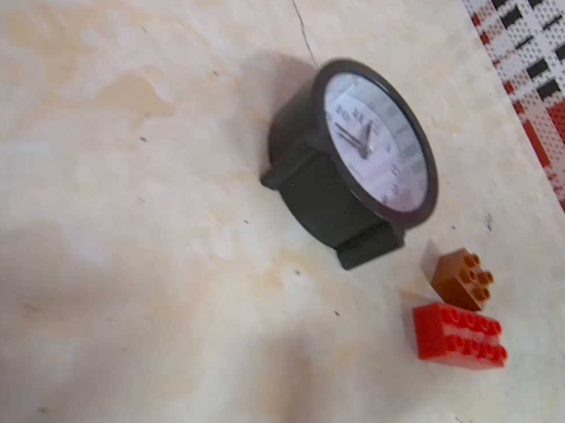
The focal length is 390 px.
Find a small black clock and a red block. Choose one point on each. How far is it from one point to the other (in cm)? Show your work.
Small black clock: at (381, 158), depth ≈ 24.3 cm
Red block: at (457, 335), depth ≈ 23.6 cm
Offset across the image ≈ 11.2 cm
Depth offset = 24.3 - 23.6 = 0.7 cm
Total distance = √(offset across the image² + depth offset²) = √(11.2² + 0.7²) = 11.2 cm
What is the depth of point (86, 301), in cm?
15.2
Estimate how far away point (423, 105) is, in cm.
36.0
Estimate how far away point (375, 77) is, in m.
0.24
